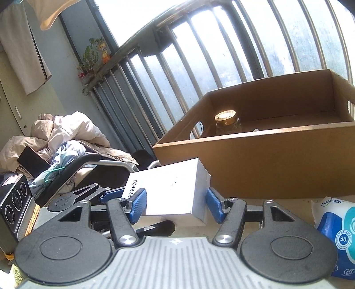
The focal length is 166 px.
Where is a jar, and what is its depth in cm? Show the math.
Pixel: (226, 121)
Edge pixels: (215, 123), (239, 120)
Size in the image = sqrt((239 - 215)**2 + (123 - 120)**2) = 24 px
Real size ~ 5.5 cm
Distance from the camera = focal length * real size / size in the image = 166 * 5.5 / 24 = 38.0 cm
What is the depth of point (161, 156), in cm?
27.0
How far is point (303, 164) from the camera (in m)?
0.155
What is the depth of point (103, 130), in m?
1.496
